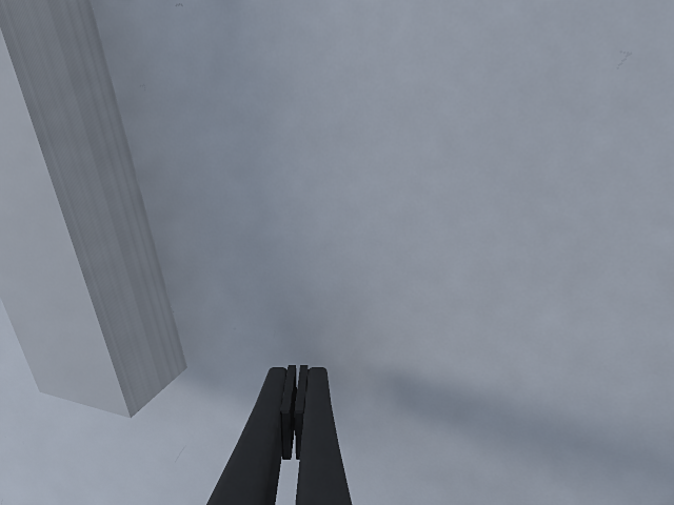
The Euclidean distance from the block seen at (76, 219) to the spot at (615, 201) measures 0.13 meters.
The camera's distance to the block seen at (76, 219) comes out to 0.13 meters.
In the real scene, the spot at (60, 77) and the spot at (640, 399) are separated by 0.16 meters, point to point.
The distance separating the spot at (289, 112) and the spot at (55, 195) is roughly 0.06 meters.
The scene depth at the spot at (615, 201) is 0.10 meters.
The real-world distance between the spot at (264, 162) and the spot at (93, 81) is approximately 0.05 meters.
